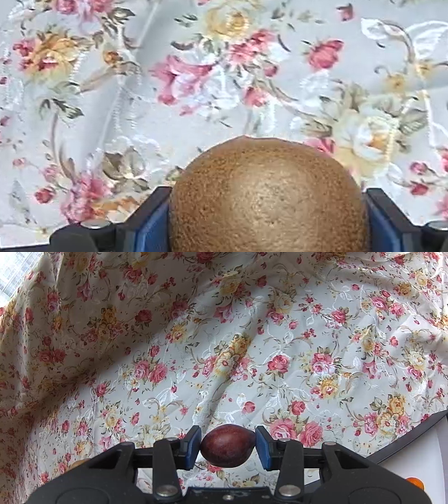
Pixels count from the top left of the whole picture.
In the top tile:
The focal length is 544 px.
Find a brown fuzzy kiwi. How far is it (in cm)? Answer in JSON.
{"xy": [268, 217], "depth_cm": 11.9}
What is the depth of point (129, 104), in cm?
22.9
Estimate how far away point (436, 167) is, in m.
0.23
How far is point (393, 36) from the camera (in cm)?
24.8
